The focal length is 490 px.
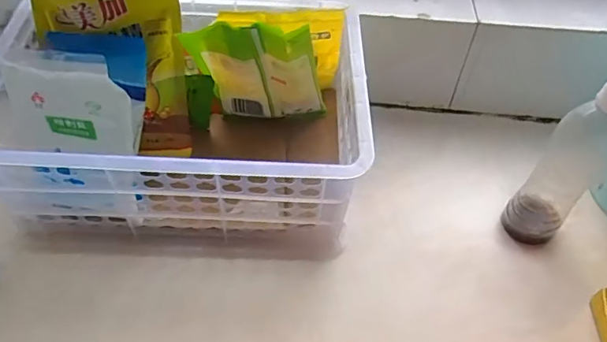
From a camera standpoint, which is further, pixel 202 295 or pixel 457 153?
pixel 457 153

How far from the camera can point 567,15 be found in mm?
583

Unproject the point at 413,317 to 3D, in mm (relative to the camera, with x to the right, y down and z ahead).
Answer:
(109, 145, 490)

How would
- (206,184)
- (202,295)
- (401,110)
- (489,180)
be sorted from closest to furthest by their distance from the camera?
1. (206,184)
2. (202,295)
3. (489,180)
4. (401,110)

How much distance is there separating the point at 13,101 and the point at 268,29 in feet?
0.836

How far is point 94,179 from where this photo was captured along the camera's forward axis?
1.424 ft

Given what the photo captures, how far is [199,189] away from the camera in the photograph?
0.450m

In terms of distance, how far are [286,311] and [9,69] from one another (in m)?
0.343

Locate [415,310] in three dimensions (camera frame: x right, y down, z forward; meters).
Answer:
(0.112, 0.139, 0.495)

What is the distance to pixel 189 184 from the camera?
1.460 ft

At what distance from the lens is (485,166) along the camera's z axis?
0.598 m

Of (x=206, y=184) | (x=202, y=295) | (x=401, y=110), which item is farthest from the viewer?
(x=401, y=110)

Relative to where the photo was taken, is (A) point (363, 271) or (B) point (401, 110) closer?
(A) point (363, 271)

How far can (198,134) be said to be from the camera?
57.7 centimetres

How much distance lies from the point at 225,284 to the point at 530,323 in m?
0.308

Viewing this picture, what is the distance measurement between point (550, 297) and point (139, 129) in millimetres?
459

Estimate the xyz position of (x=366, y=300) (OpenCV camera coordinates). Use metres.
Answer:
(0.064, 0.131, 0.499)

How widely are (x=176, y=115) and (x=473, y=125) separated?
38.1 cm

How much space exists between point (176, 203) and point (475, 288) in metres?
0.316

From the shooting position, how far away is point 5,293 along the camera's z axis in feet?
1.544

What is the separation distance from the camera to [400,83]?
0.644m

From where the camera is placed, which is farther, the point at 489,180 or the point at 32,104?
the point at 489,180

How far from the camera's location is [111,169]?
1.406 ft
